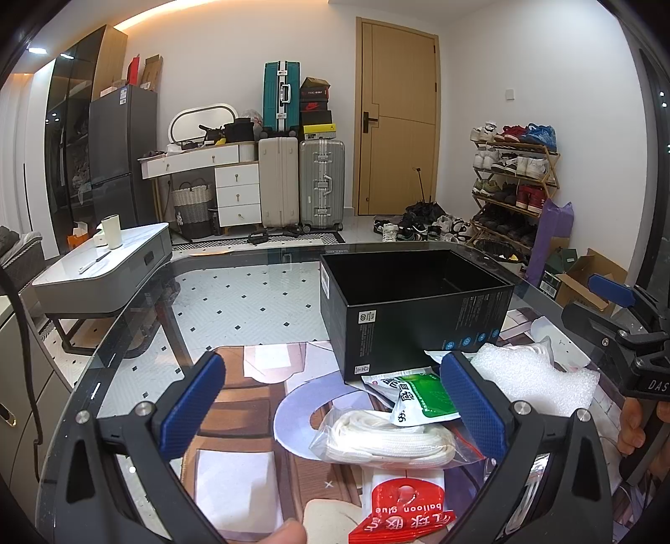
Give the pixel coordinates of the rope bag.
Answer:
(389,437)

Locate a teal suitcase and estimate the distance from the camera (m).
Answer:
(281,98), 1.518 m

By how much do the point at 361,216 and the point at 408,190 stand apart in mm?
577

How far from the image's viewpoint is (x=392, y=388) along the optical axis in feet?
0.575

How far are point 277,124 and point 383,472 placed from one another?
6.554 ft

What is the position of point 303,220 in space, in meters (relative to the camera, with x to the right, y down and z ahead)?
(-0.237, -0.447, 1.962)

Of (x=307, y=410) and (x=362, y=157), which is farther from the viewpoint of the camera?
(x=362, y=157)

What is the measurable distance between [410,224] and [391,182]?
0.677 m

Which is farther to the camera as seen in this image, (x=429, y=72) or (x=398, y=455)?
(x=429, y=72)

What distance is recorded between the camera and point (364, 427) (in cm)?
12.8

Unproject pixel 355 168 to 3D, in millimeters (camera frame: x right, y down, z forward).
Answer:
(208, -1043, 2287)

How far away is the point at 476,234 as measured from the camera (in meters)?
1.815

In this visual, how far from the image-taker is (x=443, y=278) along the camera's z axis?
312mm

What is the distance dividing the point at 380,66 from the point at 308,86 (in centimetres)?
84.4

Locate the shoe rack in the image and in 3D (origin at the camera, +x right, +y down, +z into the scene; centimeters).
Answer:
(513, 175), at (112.5, -64.0, 122.8)

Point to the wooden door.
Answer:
(393, 121)

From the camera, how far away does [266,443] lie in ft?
0.489

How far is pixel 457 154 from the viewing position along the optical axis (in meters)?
2.061

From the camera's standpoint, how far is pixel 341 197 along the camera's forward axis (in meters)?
1.915

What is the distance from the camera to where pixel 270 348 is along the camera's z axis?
241 millimetres

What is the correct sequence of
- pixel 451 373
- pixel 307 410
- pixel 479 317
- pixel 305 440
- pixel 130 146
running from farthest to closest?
1. pixel 130 146
2. pixel 479 317
3. pixel 307 410
4. pixel 305 440
5. pixel 451 373
